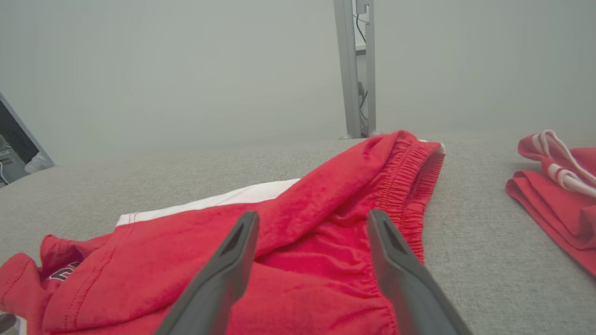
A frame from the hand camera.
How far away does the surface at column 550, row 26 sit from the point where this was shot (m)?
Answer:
Around 0.473 meters.
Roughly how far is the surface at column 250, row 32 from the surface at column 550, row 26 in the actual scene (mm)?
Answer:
Around 565 millimeters.
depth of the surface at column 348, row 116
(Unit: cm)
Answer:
Around 65.3 centimeters.
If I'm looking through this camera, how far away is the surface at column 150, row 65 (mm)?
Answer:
Around 675 millimeters.
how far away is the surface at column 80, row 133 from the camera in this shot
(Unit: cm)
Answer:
Around 82.1 centimeters.
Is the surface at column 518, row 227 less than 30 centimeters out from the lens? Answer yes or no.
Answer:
Yes.
